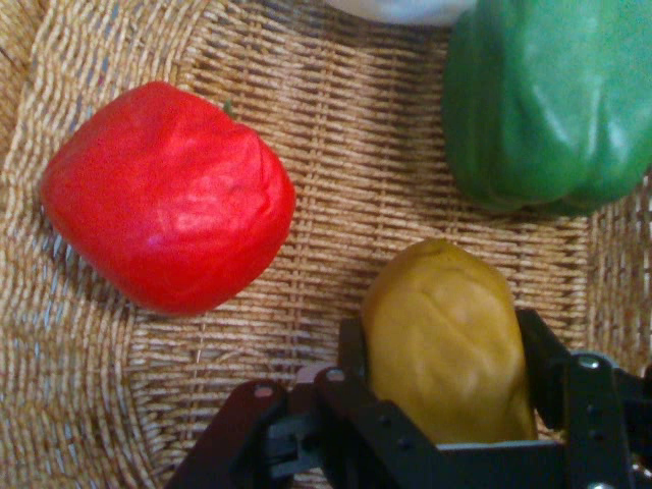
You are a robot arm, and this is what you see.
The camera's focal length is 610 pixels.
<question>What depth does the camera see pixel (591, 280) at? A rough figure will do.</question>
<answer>24 centimeters</answer>
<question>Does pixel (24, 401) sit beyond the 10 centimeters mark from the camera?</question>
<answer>Yes</answer>
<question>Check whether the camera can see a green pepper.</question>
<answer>Yes</answer>
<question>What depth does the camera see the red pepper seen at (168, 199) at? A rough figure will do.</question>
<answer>18 centimeters</answer>
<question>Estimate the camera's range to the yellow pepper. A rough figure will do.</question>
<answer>16 centimeters</answer>
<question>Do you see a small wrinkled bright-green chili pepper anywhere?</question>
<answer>No</answer>
